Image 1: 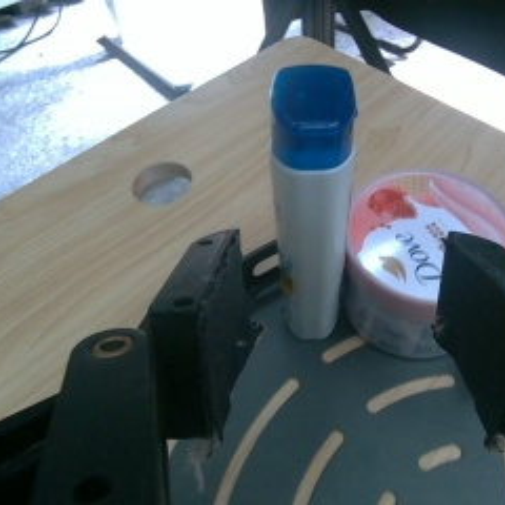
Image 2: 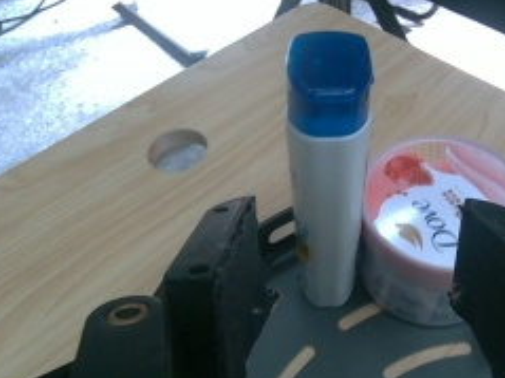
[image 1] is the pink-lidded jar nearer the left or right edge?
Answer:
Right.
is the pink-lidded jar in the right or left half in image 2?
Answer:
Right.
